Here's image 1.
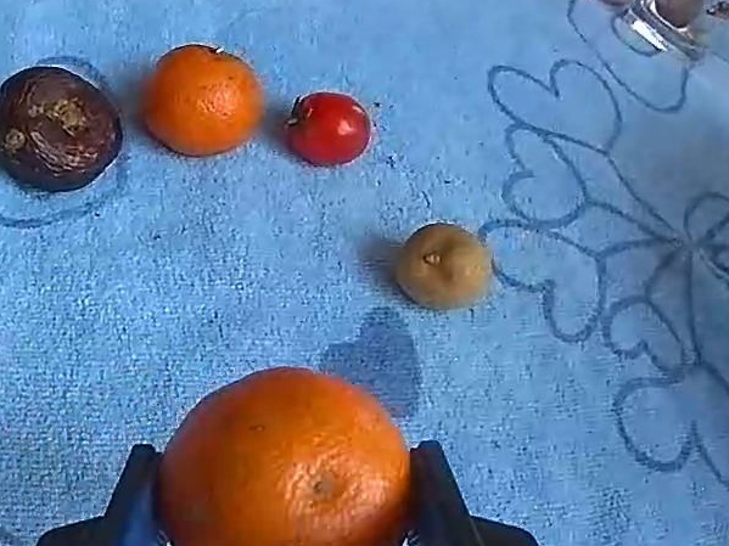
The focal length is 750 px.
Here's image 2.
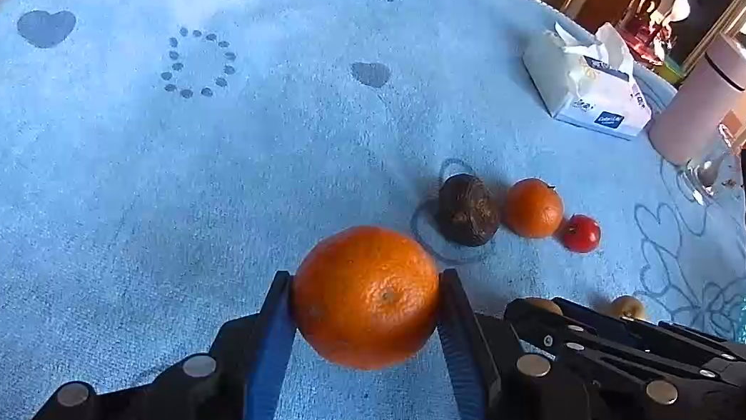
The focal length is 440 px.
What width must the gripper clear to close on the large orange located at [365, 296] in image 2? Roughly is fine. 0.04 m wide.
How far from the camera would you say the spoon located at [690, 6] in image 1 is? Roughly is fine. Close to 0.37 m.
